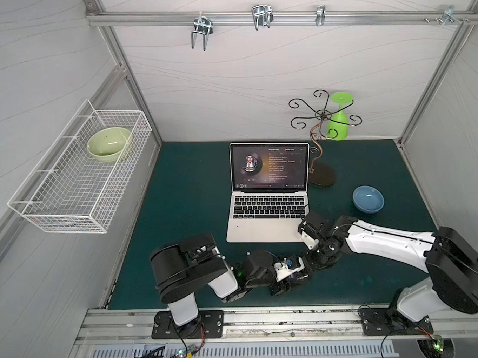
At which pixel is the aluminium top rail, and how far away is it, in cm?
(93, 17), 78.0 cm
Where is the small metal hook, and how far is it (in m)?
(320, 19), 0.795 m
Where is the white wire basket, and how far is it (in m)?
(79, 183), 0.696 m
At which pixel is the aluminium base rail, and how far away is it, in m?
(275, 323), 0.763 m
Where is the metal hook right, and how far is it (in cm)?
(449, 9), 78.0 cm
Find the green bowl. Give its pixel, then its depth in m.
(105, 144), 0.746 m
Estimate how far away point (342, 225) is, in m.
0.634
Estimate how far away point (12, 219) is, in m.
0.533
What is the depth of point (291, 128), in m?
0.832
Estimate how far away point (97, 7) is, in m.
0.788
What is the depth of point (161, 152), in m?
1.202
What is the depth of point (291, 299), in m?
0.781
